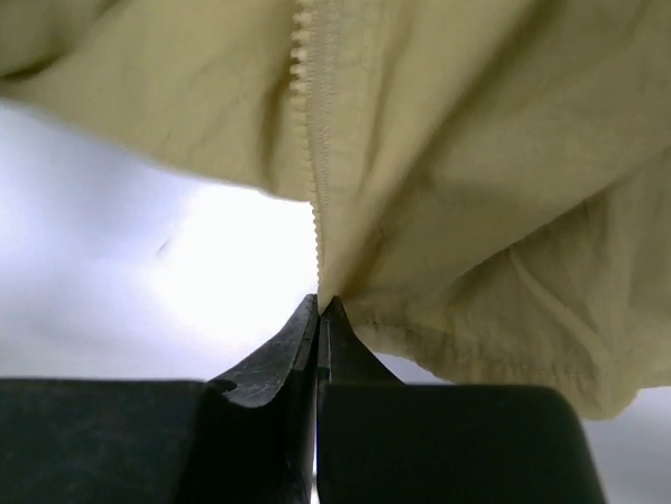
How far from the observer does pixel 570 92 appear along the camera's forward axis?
0.333 feet

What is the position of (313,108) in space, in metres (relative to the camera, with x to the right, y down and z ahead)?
(-0.006, -0.038, 0.117)

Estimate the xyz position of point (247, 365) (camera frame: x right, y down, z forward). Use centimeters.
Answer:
(-1.7, 2.3, 8.8)

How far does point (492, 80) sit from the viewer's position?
0.107 metres

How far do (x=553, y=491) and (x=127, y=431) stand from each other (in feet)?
0.097

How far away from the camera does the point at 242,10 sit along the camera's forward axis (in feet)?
0.367

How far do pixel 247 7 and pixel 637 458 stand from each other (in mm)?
201

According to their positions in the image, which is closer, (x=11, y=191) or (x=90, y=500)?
(x=90, y=500)

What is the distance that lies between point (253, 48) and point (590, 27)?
8.2 centimetres

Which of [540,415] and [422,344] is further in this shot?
[422,344]

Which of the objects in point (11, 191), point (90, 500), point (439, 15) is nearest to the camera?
point (90, 500)

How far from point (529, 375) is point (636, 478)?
80mm

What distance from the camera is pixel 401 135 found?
0.114m

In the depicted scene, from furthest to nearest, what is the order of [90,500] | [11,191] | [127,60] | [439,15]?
[11,191] > [127,60] > [439,15] > [90,500]

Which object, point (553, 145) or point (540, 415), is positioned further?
point (553, 145)

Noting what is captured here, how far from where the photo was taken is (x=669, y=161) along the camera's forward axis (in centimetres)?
10.8

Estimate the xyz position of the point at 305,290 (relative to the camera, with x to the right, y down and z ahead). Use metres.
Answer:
(-0.011, 0.014, 0.163)

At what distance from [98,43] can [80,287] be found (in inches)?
4.21

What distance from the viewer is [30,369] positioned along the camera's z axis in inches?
8.54

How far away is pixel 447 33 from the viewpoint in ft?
0.330

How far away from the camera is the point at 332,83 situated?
0.113 metres

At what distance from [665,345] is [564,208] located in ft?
0.171

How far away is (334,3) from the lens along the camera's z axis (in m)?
0.105
